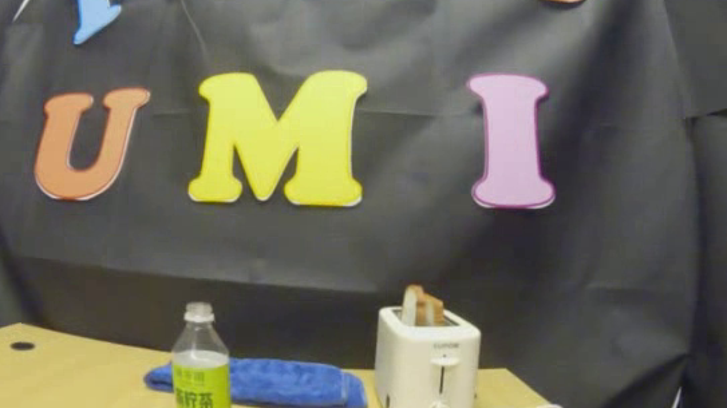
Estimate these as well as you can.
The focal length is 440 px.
Relative to the camera, the surface at <520, 296> sits at a depth of 76 cm.
Depth-wise, of the surface at <62, 161> and the surface at <184, 367>, the nearer is the surface at <184, 367>.
The distance between the camera and the surface at <384, 162> comes out to 81 cm.
The surface at <520, 296> and the surface at <635, 340> are 27 cm apart.
In this image, the depth of the surface at <486, 11> is roughly 85 cm.
